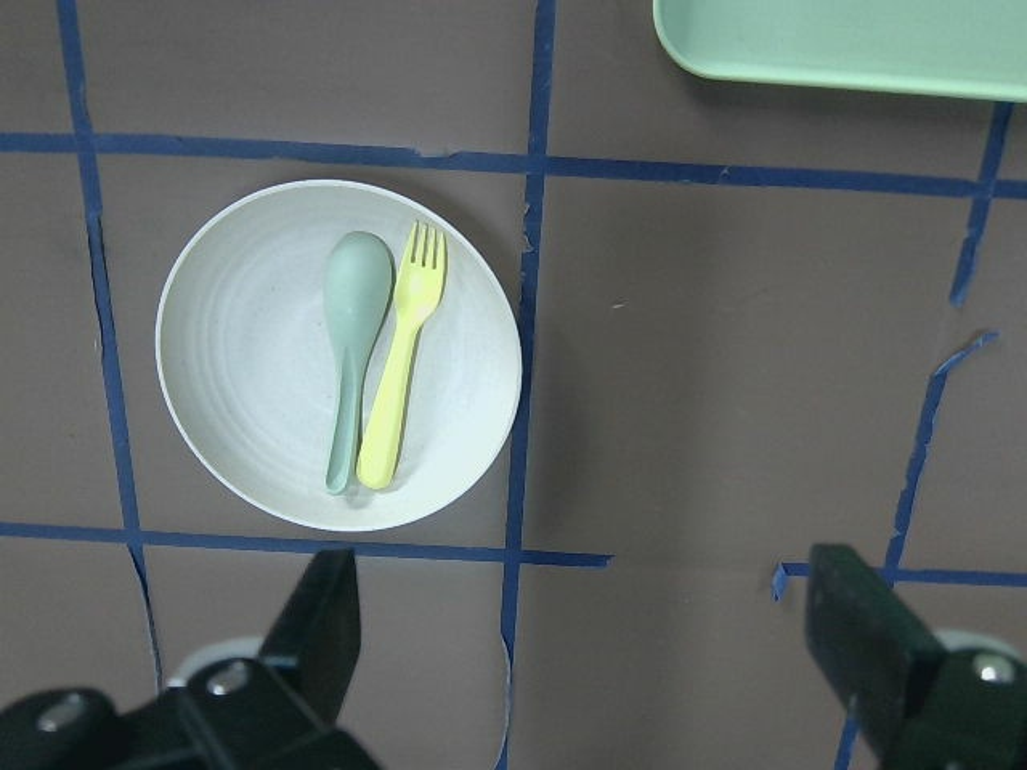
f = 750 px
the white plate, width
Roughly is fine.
Just about 194 mm.
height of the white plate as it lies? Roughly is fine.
Its top is 26 mm up.
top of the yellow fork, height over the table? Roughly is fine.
It reaches 18 mm.
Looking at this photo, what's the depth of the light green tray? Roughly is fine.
Close to 376 mm.
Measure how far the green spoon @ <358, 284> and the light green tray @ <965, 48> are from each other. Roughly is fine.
332 mm or so.
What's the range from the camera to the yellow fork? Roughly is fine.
I'd estimate 405 mm.
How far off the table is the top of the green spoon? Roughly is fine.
It reaches 22 mm.
